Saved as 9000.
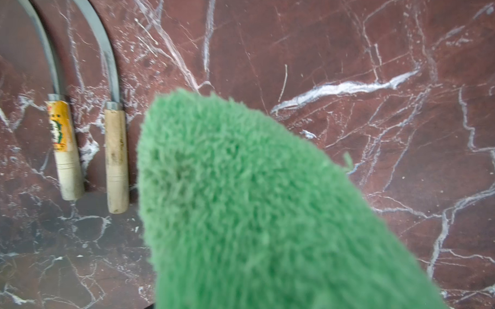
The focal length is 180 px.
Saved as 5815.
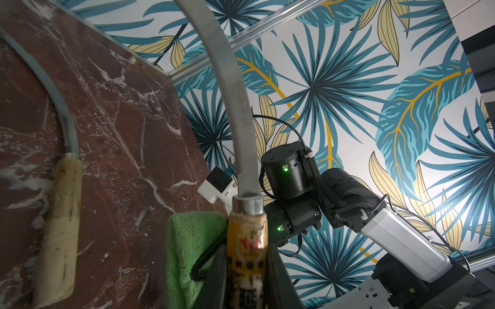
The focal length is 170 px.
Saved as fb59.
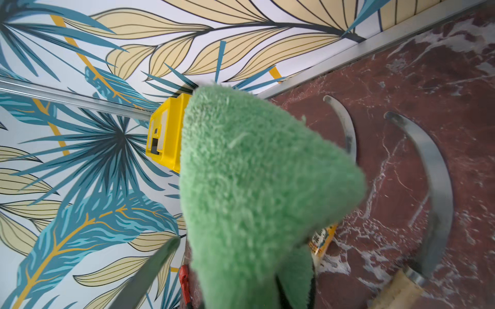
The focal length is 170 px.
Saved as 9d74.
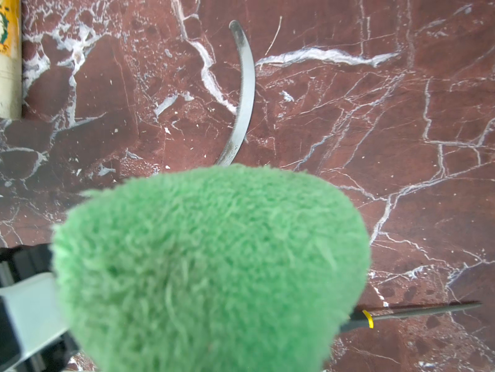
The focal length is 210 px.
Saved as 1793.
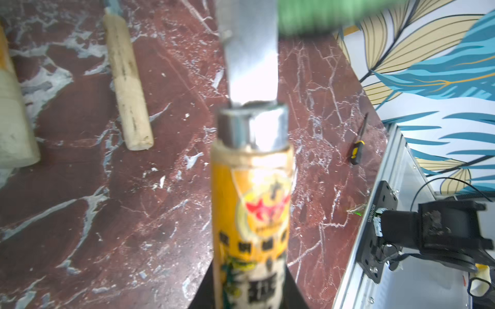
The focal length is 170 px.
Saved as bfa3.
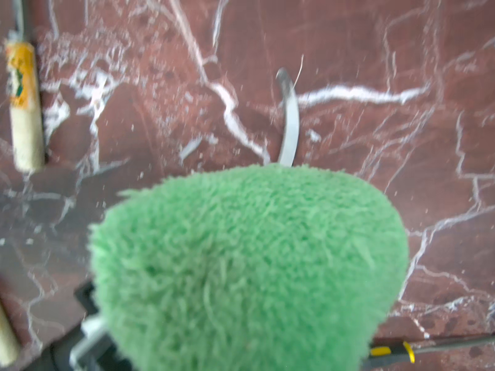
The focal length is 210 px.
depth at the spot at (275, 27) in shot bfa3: 0.19 m
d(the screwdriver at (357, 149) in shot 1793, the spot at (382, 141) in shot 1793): 0.17 m
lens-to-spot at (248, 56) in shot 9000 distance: 0.19 m
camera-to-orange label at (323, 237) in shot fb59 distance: 0.24 m
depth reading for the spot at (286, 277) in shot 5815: 0.06 m
